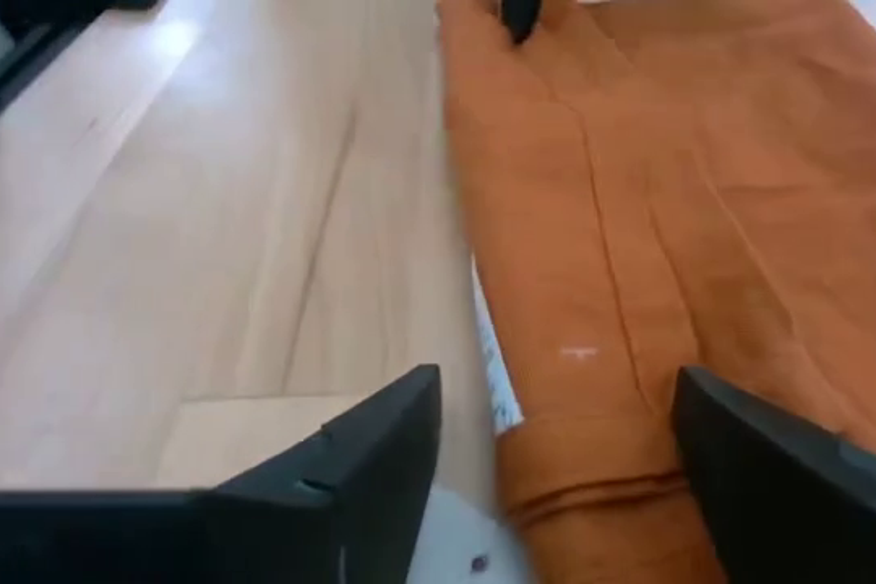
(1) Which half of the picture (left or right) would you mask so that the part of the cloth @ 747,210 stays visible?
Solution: Left.
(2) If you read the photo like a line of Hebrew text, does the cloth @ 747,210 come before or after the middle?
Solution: Before.
